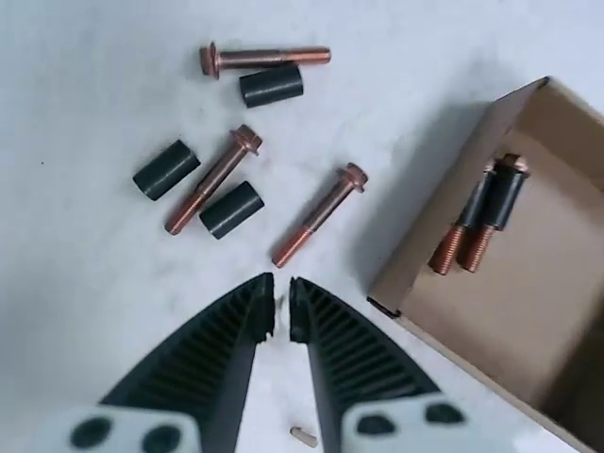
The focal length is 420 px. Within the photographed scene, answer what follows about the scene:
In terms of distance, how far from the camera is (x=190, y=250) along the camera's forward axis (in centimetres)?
24.6

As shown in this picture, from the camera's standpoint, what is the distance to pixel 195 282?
0.808 feet

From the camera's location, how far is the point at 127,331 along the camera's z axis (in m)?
0.24

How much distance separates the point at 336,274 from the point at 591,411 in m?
0.18

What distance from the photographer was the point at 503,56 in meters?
0.27

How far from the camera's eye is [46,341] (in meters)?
0.24

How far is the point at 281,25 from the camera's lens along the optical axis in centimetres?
25.5

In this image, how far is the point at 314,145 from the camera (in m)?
0.26

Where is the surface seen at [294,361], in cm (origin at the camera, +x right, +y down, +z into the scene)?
(-0.9, 8.0, 25.1)

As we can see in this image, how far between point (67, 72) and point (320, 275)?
0.607 ft

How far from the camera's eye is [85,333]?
0.24m

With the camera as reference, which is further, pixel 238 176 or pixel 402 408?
pixel 238 176

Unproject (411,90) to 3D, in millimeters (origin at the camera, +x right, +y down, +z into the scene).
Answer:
(62, -84, 263)

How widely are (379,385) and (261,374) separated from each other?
17.6cm

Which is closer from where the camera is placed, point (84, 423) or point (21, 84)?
point (84, 423)

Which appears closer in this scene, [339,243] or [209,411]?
[209,411]

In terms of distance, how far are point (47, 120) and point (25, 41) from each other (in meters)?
0.05

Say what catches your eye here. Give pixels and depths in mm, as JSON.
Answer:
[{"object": "loose bolt", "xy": [320, 215], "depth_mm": 246}, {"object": "box", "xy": [491, 322], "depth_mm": 264}, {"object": "tabletop", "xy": [86, 284], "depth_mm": 240}]
